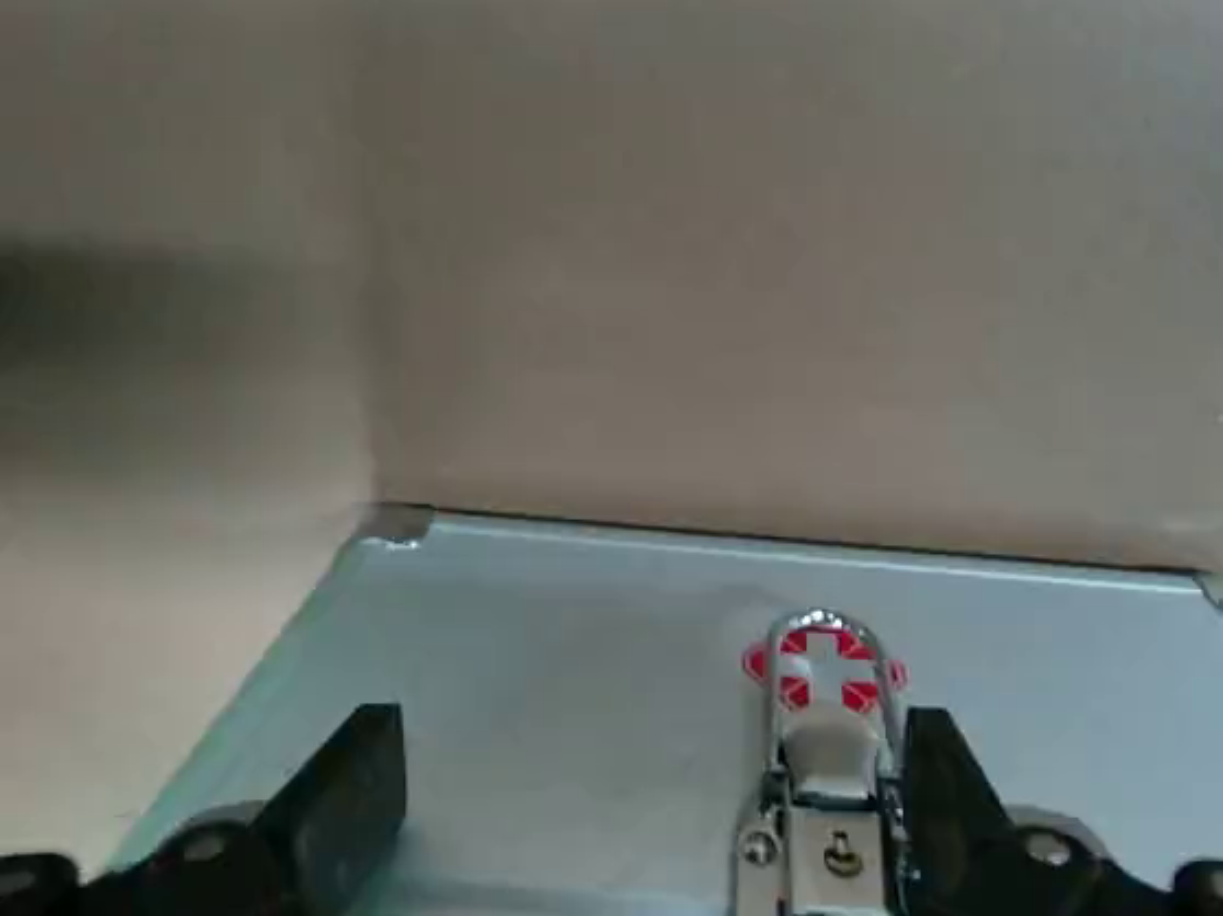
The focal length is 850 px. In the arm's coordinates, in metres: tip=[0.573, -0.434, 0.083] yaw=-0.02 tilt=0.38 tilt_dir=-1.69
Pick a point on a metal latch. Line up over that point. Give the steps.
Metal latch: at (820, 838)
Going straight down, the gripper lands at: (692, 476)
Gap right in the image ≈ 0.029 m
Gap up in the image ≈ -0.003 m
Image right, in the arm's axes = (cos(yaw), sin(yaw)) = (cos(-0.02), sin(-0.02)) = (1.000, -0.020)
Image up, in the arm's axes = (-sin(yaw), cos(yaw)) = (0.020, 1.000)
Move = gap right × image right + gap up × image up = 0.029 × (1.000, -0.020) + (-0.003) × (0.020, 1.000) = (0.029, -0.004) m
Goal = tip + move = (0.573, -0.434) + (0.029, -0.004) = (0.602, -0.438) m
Length of the move = √(0.029² + (-0.004)²) = 0.029 m
Lined up before moving (within 0.02 m)? 0.029 ≥ 0.02, so no
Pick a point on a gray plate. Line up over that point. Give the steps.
Gray plate: at (557, 660)
Going straight down, the gripper lands at: (692, 476)
Gap right in the image ≈ -0.026 m
Gap up in the image ≈ -0.012 m
Image right, in the arm's axes = (cos(yaw), sin(yaw)) = (cos(-0.02), sin(-0.02)) = (1.000, -0.020)
Image up, in the arm's axes = (-sin(yaw), cos(yaw)) = (0.020, 1.000)
Move = gap right × image right + gap up × image up = -0.026 × (1.000, -0.020) + (-0.012) × (0.020, 1.000) = (-0.026, -0.011) m
Goal = tip + move = (0.573, -0.434) + (-0.026, -0.011) = (0.547, -0.445) m
Length of the move = √((-0.026)² + (-0.011)²) = 0.028 m
Lined up before moving (within 0.02 m)? 0.028 ≥ 0.02, so no
